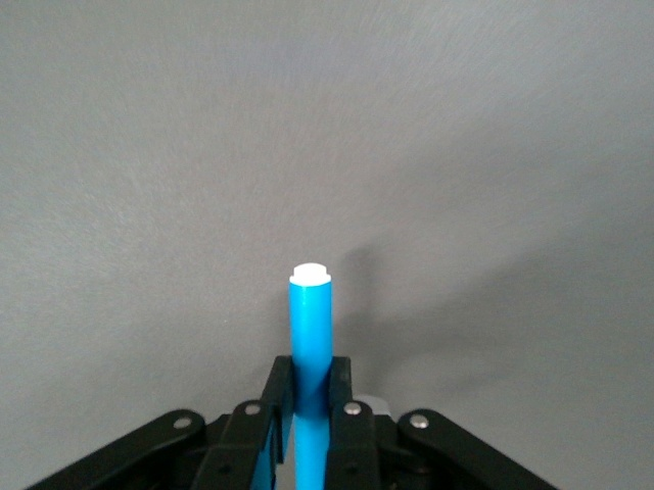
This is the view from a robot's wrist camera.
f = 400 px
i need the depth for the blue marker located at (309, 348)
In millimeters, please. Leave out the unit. 145
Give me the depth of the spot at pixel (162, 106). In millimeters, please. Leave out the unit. 178
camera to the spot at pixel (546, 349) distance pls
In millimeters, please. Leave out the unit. 196
